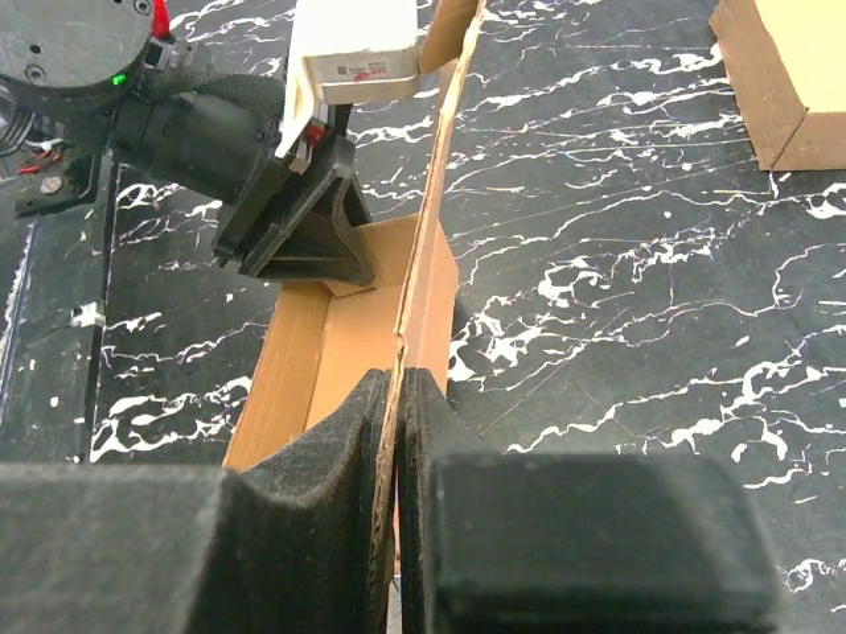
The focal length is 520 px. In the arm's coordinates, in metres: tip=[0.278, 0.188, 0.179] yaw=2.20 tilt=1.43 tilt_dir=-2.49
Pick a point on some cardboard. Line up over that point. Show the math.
Cardboard: pixel (783, 46)
Spot straight below the gripper: (442, 505)
Error right in the image ≈ 0.249 m
Error up in the image ≈ 0.279 m
Image right, in the arm's axes = (cos(yaw), sin(yaw)) = (cos(2.20), sin(2.20)) = (-0.589, 0.808)
Image up, in the arm's axes = (-sin(yaw), cos(yaw)) = (-0.808, -0.589)
Move = error right · image right + error up · image up = 0.249 · (-0.589, 0.808) + 0.279 · (-0.808, -0.589) = (-0.372, 0.037) m
Goal = tip + move = (0.278, 0.188) + (-0.372, 0.037) = (-0.094, 0.225) m
Distance to move = √((-0.372)² + 0.037²) = 0.374 m
Lined up before the move (within 0.02 m)? 0.374 ≥ 0.02, so no
